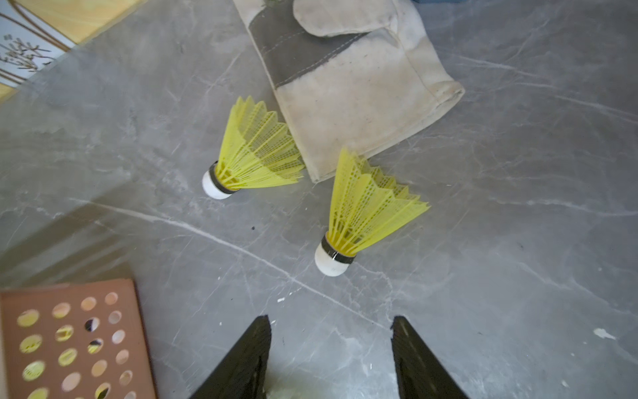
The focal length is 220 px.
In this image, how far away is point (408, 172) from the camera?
17.3cm

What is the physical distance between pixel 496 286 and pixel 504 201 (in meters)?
0.055

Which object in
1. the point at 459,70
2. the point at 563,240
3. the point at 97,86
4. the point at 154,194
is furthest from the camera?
the point at 97,86

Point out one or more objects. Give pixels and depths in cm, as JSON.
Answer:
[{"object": "glove", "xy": [348, 87], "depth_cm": 18.6}, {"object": "table", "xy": [517, 276], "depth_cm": 14.9}]

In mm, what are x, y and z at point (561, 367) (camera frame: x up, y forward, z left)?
(-96, 138, -146)

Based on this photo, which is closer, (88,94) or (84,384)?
(84,384)

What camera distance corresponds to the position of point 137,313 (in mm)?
204

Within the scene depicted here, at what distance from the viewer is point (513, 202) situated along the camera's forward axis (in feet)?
0.509

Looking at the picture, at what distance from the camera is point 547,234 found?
149 millimetres

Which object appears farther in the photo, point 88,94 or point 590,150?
point 88,94

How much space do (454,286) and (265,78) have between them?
0.228 m

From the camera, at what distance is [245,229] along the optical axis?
19.6 centimetres

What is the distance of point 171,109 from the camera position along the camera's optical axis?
0.233 metres

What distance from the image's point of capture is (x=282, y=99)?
0.197m

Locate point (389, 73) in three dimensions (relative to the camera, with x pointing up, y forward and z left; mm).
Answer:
(95, 179, -51)

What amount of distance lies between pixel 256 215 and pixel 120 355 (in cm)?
14.8

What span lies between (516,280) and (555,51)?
0.155 m

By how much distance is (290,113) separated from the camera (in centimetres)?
19.3
